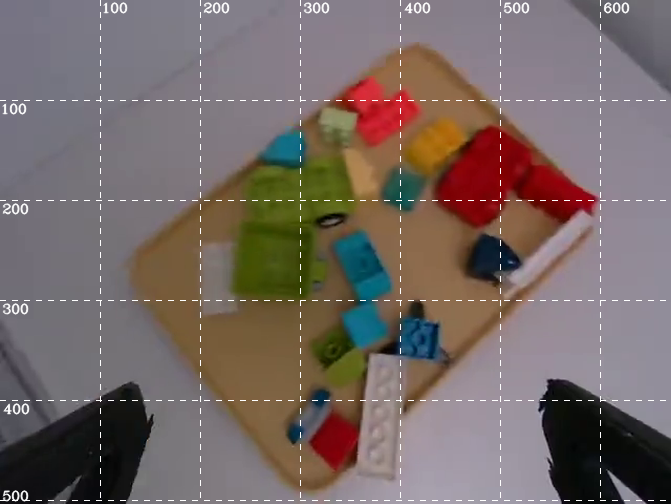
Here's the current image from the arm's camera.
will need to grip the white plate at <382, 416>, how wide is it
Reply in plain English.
0.033 m wide.
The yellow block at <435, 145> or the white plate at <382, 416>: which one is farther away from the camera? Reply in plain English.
The yellow block is the farther one.
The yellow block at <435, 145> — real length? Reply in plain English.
About 0.061 m, I think.
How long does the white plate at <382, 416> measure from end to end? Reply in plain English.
around 0.094 m
